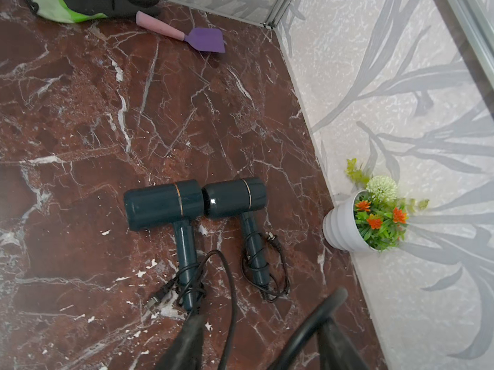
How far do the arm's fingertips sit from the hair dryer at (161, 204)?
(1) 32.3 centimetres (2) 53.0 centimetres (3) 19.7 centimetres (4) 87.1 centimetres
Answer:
1
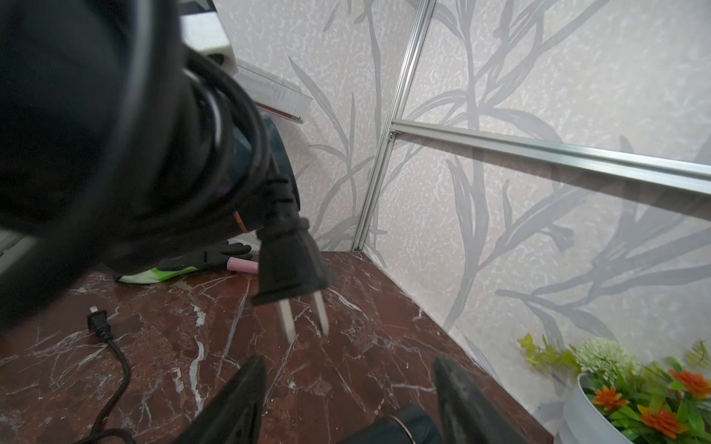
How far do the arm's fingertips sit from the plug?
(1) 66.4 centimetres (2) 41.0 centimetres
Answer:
2
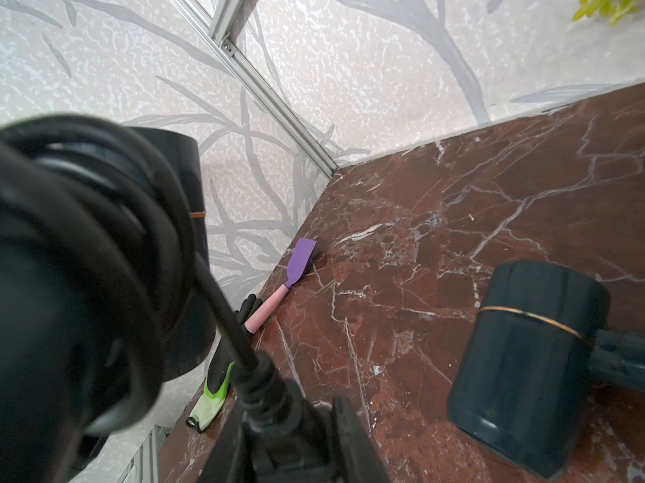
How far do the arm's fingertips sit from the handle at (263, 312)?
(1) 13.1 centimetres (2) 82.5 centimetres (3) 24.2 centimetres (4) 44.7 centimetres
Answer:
4
